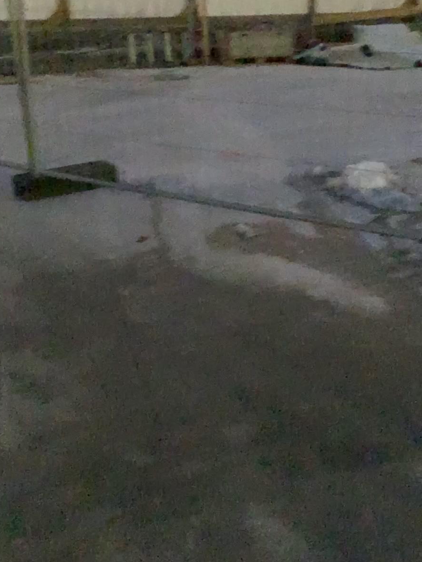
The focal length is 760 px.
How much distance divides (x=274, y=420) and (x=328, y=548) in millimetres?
603

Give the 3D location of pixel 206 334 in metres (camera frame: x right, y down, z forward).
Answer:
(-0.02, 0.22, 3.18)

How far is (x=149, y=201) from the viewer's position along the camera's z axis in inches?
188

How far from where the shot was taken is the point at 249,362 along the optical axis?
296cm

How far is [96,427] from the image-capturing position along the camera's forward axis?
8.50 feet

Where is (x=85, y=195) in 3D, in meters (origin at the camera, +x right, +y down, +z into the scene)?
(-0.82, -0.56, 4.91)

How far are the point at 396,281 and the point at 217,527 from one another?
1.85 m

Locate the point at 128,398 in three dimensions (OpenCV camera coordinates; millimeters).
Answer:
(-295, 419, 2747)

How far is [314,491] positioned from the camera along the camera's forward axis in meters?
2.28

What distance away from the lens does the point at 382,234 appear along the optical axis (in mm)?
4091

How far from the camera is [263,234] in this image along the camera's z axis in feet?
13.9

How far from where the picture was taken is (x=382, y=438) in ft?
8.22

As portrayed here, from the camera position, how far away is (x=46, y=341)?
3164 millimetres

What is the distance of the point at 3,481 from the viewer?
2349mm
